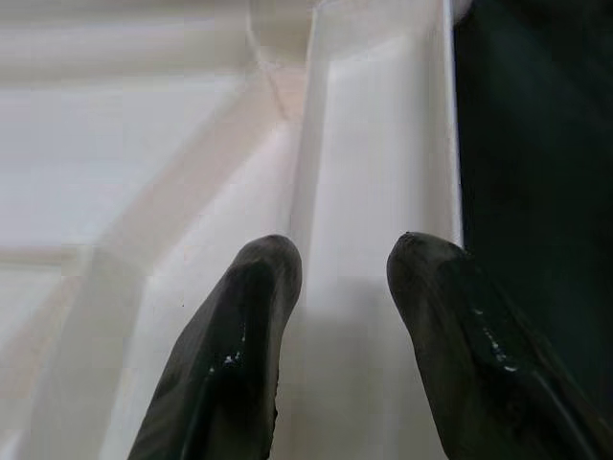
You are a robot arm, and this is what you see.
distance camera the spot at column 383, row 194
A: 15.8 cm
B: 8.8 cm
A
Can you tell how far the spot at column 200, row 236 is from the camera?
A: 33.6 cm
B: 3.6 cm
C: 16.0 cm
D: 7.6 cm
C
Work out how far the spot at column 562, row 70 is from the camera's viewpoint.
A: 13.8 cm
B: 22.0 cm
B
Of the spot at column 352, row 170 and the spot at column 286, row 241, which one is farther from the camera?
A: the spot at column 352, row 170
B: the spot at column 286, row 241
A
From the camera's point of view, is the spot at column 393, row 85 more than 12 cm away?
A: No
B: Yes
B
